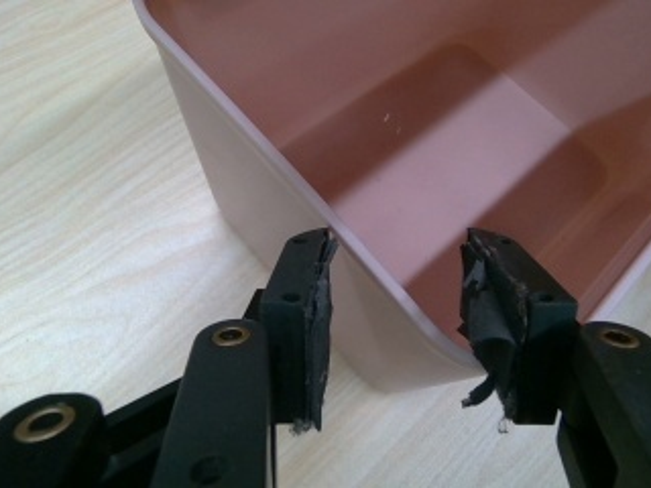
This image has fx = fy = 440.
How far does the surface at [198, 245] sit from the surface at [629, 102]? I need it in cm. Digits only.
25.2
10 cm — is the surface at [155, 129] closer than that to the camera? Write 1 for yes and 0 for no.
0
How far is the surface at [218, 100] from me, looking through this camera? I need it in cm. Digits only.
9.9
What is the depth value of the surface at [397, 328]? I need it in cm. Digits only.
9.3
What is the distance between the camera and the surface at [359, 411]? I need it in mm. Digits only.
205
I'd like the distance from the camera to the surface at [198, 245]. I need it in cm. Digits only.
23.3
